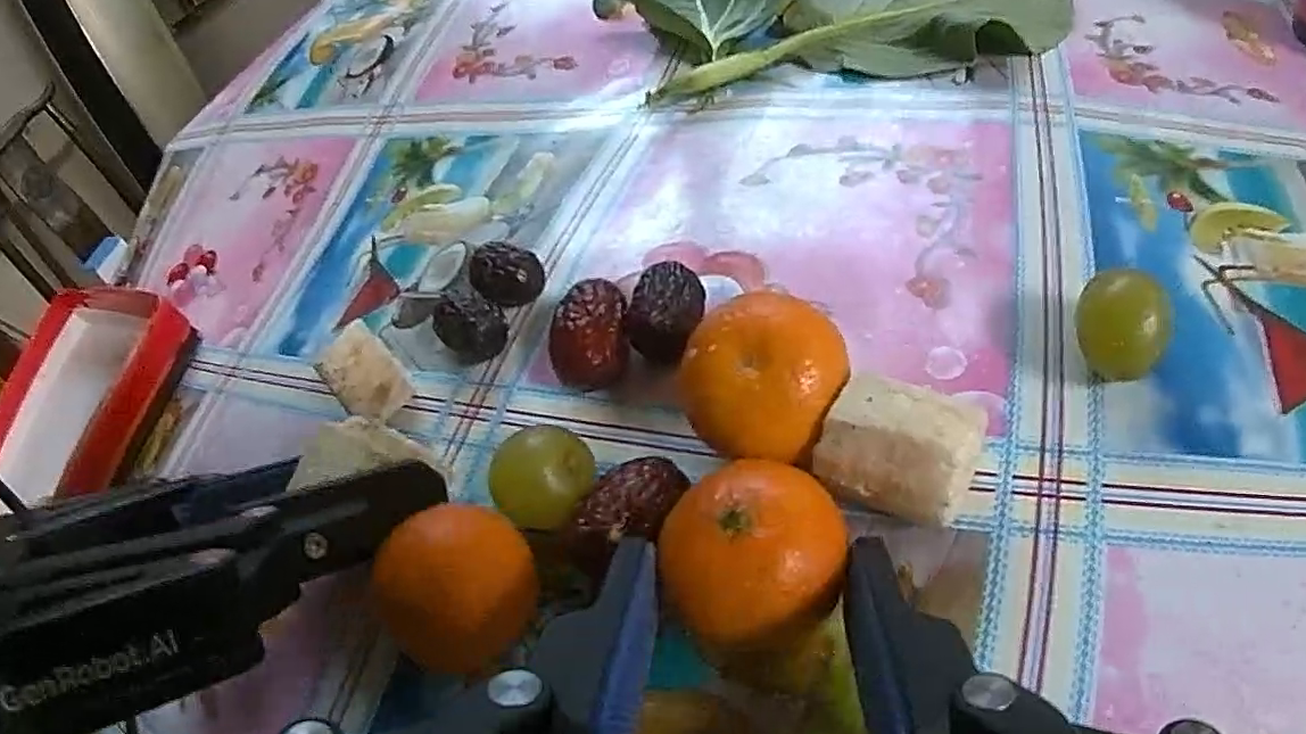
> For this image, determine the depth of the orange at [763, 368]. A rough figure will do.
0.13 metres.
> How wide is the orange at [763, 368] where the fingers would close on it? A rough figure will do.
0.03 metres.
